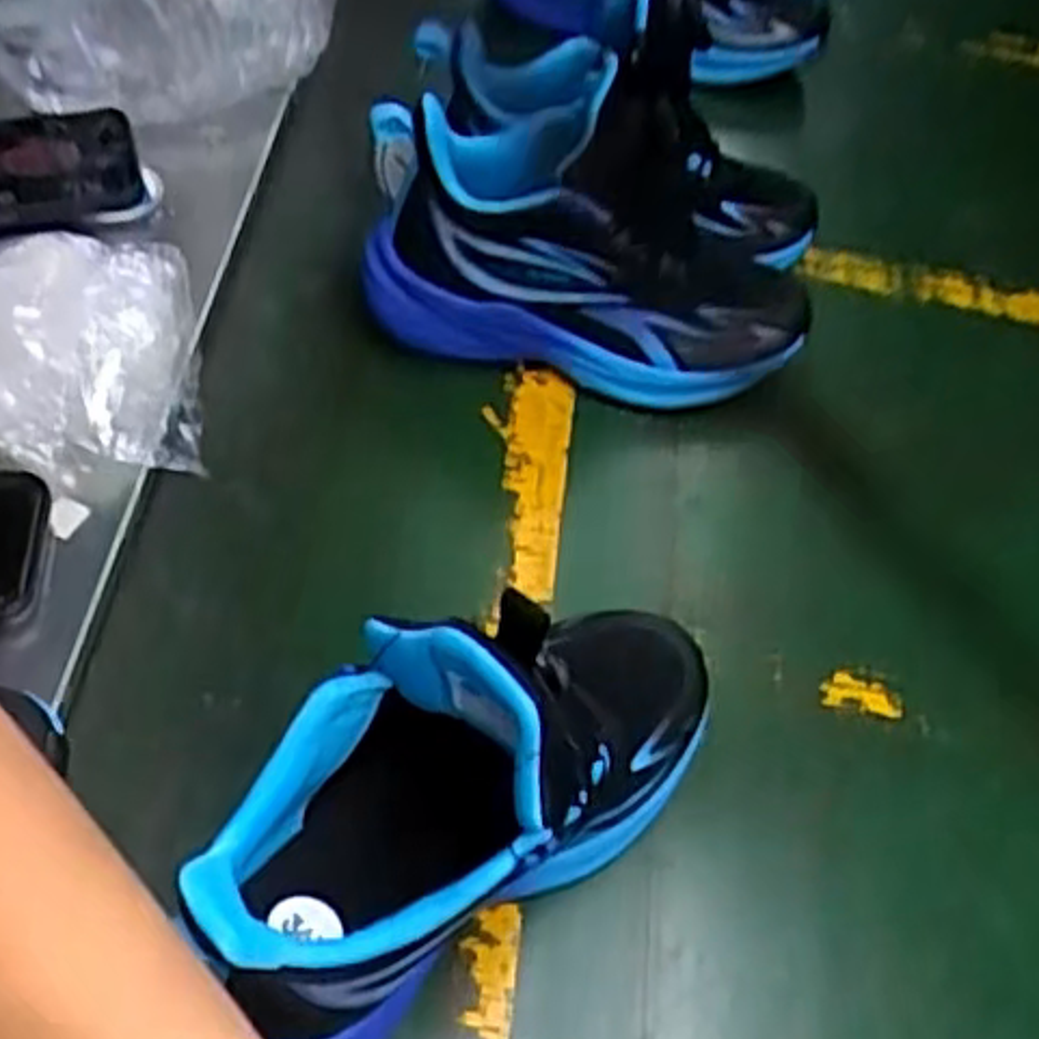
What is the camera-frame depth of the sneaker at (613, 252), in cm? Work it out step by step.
Edges: (362, 291), (807, 291)
Physical span across the line of sight ≈ 22.4 cm
Span in the image = 807 - 362 = 445 px
Focal length ≈ 1240 px
Distance = focal length · physical span / span in the image = 1240 · 22.4 / 445 = 62.4 cm
